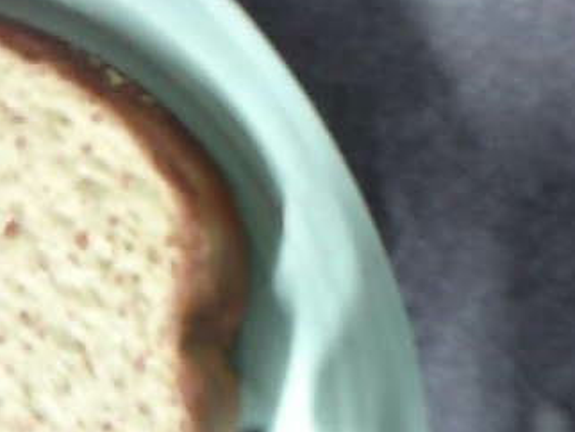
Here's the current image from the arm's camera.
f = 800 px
| lens-to-surface at <241, 313> distance | 13.9 cm |
| the surface at <233, 315> distance from lens | 13.6 cm |
| the surface at <356, 34> depth estimate | 13.1 cm |
| the surface at <159, 59> range from camera | 13.6 cm |
| the surface at <81, 149> camera range | 13.1 cm |
| depth to the surface at <0, 120> | 13.6 cm |
